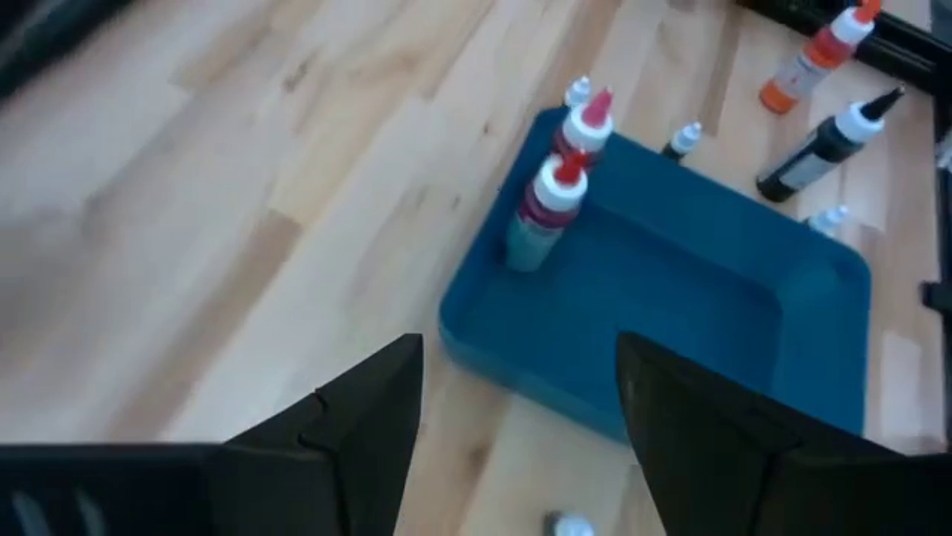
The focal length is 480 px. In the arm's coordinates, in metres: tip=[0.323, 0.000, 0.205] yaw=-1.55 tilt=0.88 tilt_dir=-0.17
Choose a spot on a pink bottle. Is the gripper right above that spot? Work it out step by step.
Pink bottle: pixel (583, 134)
Going straight down, the gripper lands at: (420, 469)
Offset right in the picture ≈ 0.075 m
Offset up in the picture ≈ 0.176 m
Picture right, in the arm's axes = (cos(yaw), sin(yaw)) = (cos(-1.55), sin(-1.55)) = (0.021, -1.000)
Picture up, in the arm's axes = (-sin(yaw), cos(yaw)) = (1.000, 0.021)
Move = offset right × picture right + offset up × picture up = 0.075 × (0.021, -1.000) + 0.176 × (1.000, 0.021) = (0.178, -0.071) m
New position = tip + move = (0.323, 0.000) + (0.178, -0.071) = (0.501, -0.071) m
Distance to move = √(0.178² + (-0.071)²) = 0.192 m
Lined up (within 0.02 m)? 0.192 ≥ 0.02, so no
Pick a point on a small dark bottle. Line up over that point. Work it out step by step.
Small dark bottle: pixel (835, 142)
Going straight down, the gripper lands at: (420, 469)
Offset right in the picture ≈ 0.293 m
Offset up in the picture ≈ 0.229 m
Picture right, in the arm's axes = (cos(yaw), sin(yaw)) = (cos(-1.55), sin(-1.55)) = (0.021, -1.000)
Picture up, in the arm's axes = (-sin(yaw), cos(yaw)) = (1.000, 0.021)
Move = offset right × picture right + offset up × picture up = 0.293 × (0.021, -1.000) + 0.229 × (1.000, 0.021) = (0.235, -0.288) m
New position = tip + move = (0.323, 0.000) + (0.235, -0.288) = (0.558, -0.288) m
Distance to move = √(0.235² + (-0.288)²) = 0.372 m
Lined up to begin with (within 0.02 m)? 0.372 ≥ 0.02, so no
